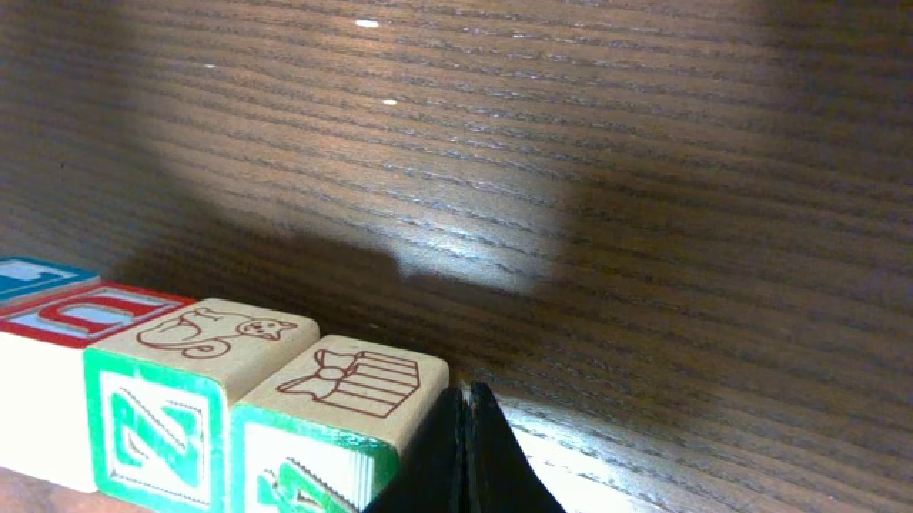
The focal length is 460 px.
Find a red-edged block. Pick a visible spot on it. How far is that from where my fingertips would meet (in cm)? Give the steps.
Where the fingertips would meet: at (451, 424), depth ≈ 9.5 cm
Red-edged block: at (52, 327), depth ≈ 9.2 cm
Forward = object depth − fingertip depth = 9.2 − 9.5 = -0.3 cm
Right of the fingertips ≈ -8.1 cm
Down from the fingertips ≈ -2.0 cm
Total distance = √(forward² + right² + down²) = √((-0.3)² + (-8.1)² + (-2.0)²) = 8.3 cm
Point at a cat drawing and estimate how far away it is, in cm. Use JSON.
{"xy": [194, 334], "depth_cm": 9.4}
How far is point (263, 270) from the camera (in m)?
0.12
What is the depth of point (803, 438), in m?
0.09
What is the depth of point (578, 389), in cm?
9.8
